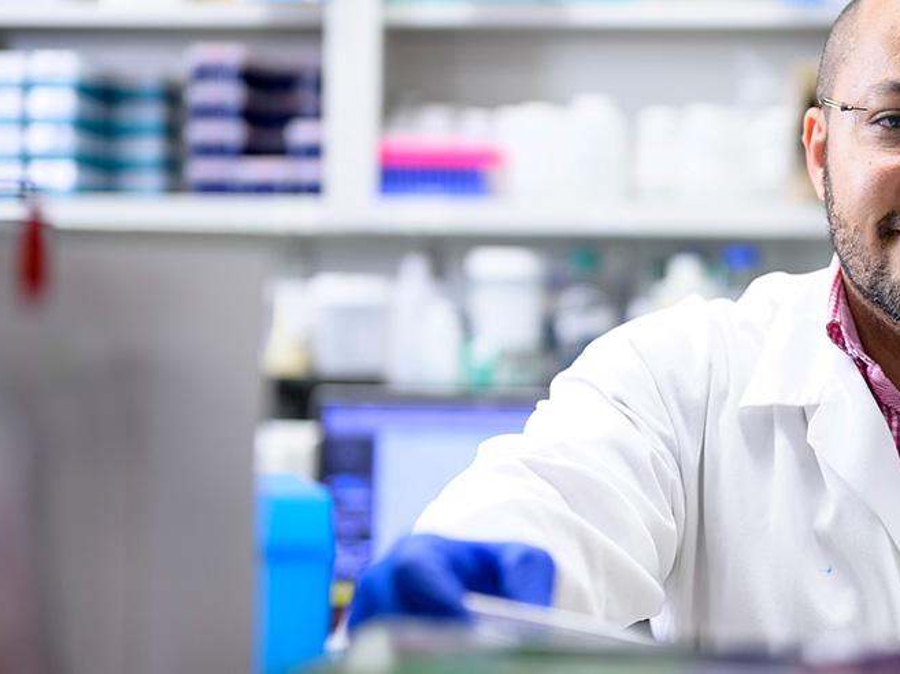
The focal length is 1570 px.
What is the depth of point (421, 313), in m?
3.426
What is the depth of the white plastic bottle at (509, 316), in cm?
338.7
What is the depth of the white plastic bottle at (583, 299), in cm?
342.8
